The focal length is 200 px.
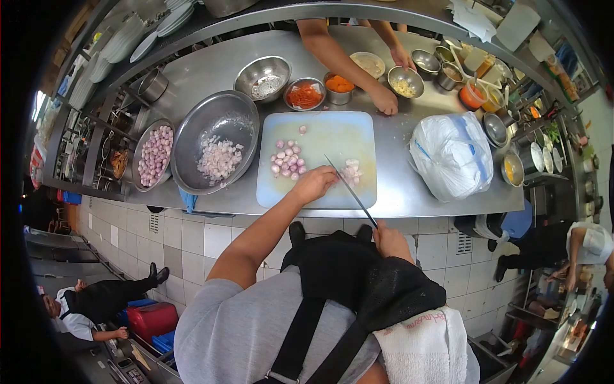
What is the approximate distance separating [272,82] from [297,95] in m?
0.14

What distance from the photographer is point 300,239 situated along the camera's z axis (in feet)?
4.63

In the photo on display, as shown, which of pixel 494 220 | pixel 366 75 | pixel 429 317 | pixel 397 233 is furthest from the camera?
pixel 494 220

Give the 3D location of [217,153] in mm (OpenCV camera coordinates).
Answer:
(-400, -130, 651)

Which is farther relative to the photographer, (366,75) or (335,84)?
(335,84)

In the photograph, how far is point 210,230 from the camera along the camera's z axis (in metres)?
1.44

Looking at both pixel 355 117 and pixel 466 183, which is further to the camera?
pixel 355 117

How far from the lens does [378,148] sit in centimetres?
68.4

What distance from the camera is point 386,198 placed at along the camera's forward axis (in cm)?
67.1

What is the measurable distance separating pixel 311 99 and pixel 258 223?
1.617 feet

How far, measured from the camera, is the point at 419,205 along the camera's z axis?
0.63 meters

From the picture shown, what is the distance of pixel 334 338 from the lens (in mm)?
162

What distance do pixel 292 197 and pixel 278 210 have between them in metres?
0.05

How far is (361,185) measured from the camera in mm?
604

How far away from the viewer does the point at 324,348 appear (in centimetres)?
14.8

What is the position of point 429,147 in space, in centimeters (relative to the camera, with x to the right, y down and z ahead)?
(31.7, -12.7, 53.3)

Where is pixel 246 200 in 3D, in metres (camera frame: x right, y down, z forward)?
(-0.263, 0.039, 0.626)

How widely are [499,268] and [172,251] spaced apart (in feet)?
10.90

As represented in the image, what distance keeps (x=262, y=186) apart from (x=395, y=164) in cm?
46.6

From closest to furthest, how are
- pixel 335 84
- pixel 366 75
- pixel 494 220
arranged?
pixel 366 75 < pixel 335 84 < pixel 494 220

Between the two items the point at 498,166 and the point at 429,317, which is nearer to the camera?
the point at 429,317

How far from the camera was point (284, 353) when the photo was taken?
0.443ft

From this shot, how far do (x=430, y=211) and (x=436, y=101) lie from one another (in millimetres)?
485
